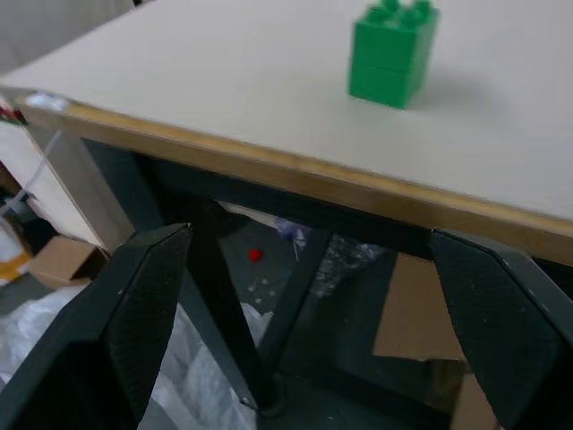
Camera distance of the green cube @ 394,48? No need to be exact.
About 0.18 m.
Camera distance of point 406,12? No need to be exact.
About 0.17 m.
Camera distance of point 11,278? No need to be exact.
About 1.01 m.
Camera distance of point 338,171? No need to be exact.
About 0.17 m.
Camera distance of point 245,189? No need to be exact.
About 0.22 m.
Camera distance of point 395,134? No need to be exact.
About 0.18 m.
